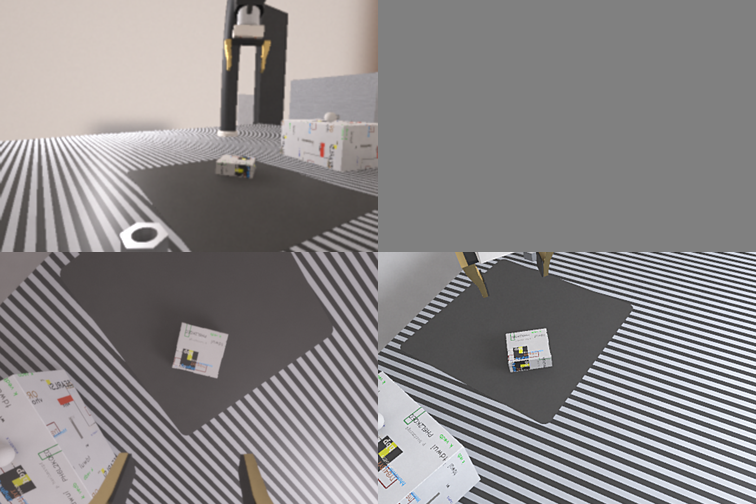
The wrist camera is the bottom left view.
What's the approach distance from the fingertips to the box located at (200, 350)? 208 mm along the approach axis.
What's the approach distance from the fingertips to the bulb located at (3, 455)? 67 mm along the approach axis.
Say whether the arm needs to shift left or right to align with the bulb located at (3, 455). That's left.
